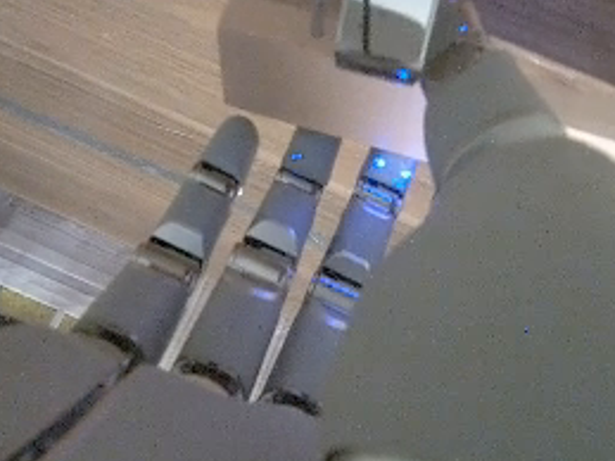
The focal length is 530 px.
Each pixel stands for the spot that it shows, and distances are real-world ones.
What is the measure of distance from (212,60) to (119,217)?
33.7 cm

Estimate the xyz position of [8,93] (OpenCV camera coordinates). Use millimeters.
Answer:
(-221, -92, 415)

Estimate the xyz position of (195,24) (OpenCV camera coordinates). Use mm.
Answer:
(-50, -86, 253)

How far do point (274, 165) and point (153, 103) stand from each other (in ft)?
0.264

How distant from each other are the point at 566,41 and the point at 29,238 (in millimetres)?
658

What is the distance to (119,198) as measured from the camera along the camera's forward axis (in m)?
0.511

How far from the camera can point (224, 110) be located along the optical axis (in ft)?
0.995

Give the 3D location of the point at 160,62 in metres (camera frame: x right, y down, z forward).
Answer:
(-0.076, -0.080, 0.290)

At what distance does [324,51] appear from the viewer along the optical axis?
0.437ft

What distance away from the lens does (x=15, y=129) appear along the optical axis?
0.476m

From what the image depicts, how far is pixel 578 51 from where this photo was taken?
0.175 m

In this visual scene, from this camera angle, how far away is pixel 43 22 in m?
0.309

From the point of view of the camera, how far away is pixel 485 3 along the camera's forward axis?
0.583ft

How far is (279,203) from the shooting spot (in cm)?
13.5

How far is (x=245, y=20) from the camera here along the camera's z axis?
13.7cm

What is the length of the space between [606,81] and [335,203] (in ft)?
0.585
